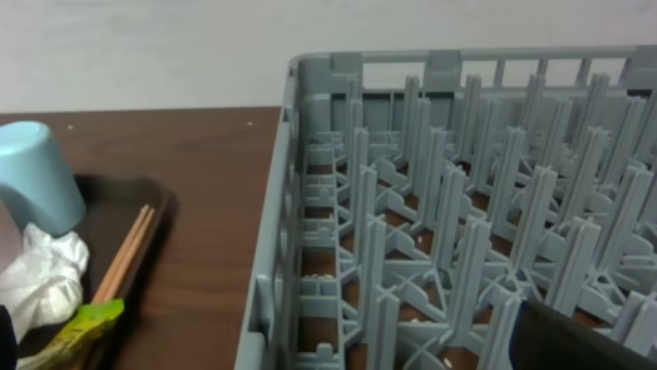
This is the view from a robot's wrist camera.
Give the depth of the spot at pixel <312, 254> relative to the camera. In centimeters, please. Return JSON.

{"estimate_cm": 36}

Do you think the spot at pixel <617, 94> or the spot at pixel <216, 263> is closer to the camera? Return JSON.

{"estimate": "spot at pixel <216, 263>"}

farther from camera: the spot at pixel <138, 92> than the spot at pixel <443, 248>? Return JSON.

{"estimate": true}

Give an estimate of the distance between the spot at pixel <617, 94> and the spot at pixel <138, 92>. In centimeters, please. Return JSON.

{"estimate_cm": 52}

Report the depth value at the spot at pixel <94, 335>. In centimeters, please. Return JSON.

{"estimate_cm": 27}

